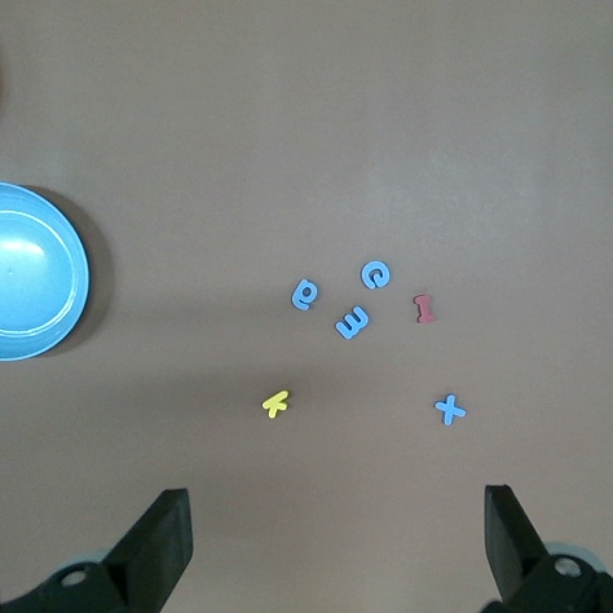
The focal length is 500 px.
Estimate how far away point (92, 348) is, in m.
0.586
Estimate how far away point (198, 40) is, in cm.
54.5
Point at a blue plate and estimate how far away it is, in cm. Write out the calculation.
Location: (22, 272)
Edges: (21, 188), (21, 358)
Span in pixels = 358 - 188 = 170 px
Real span: about 19.1 cm
Depth = focal length * real span / span in pixels = 500 * 19.1 / 170 = 56.2 cm
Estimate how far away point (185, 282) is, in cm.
57.9
